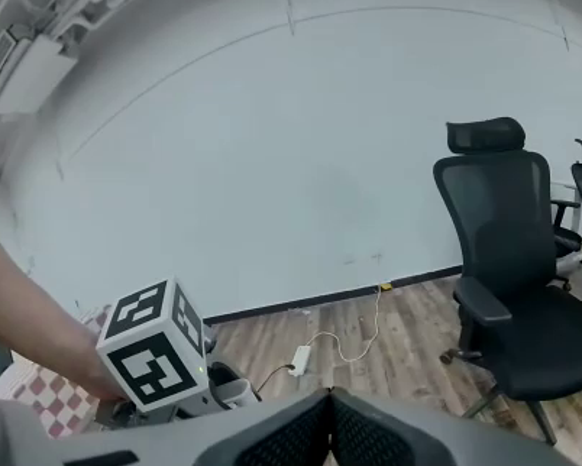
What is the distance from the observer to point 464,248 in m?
0.647

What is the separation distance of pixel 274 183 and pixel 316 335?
110.0 cm

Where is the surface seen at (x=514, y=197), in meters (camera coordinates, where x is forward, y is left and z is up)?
(0.581, -0.817, 0.187)

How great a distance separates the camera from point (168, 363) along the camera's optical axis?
0.426 feet

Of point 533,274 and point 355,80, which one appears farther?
point 355,80

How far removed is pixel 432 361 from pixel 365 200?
1115mm

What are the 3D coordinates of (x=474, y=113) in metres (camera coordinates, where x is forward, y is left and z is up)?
(1.177, -1.209, 0.923)

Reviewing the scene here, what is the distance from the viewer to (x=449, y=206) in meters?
0.688

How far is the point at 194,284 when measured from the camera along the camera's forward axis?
1.913 m

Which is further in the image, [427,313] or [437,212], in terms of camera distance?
[437,212]

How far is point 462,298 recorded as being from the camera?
441mm

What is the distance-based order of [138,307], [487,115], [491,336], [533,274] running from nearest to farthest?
[138,307], [491,336], [533,274], [487,115]

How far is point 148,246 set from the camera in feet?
6.185

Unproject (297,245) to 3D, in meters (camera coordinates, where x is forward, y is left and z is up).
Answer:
(1.662, -0.047, -0.091)

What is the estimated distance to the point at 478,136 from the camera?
2.223 ft

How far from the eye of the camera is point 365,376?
0.921 meters

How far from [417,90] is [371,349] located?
170.5 centimetres

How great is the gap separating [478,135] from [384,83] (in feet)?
2.755

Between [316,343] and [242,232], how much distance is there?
982 mm

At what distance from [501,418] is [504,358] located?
0.467 m

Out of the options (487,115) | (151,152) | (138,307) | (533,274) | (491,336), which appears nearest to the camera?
(138,307)

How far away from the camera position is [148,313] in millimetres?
142
